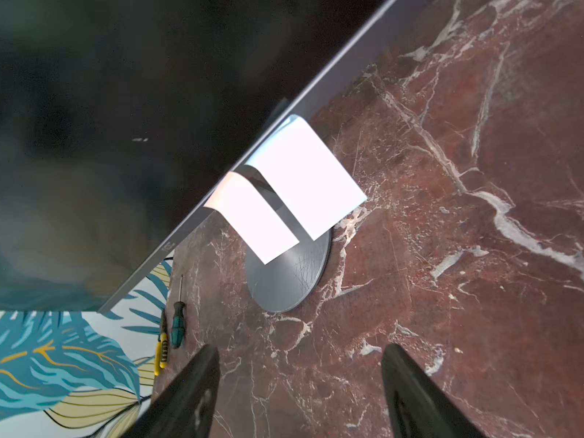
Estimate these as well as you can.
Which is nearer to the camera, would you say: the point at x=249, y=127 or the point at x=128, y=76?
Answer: The point at x=128, y=76
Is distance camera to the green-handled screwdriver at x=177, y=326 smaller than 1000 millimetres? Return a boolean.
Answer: True
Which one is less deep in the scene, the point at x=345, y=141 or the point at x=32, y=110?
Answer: The point at x=32, y=110
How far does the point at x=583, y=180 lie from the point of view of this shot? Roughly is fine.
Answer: 173 millimetres
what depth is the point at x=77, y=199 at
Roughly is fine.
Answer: 193 millimetres
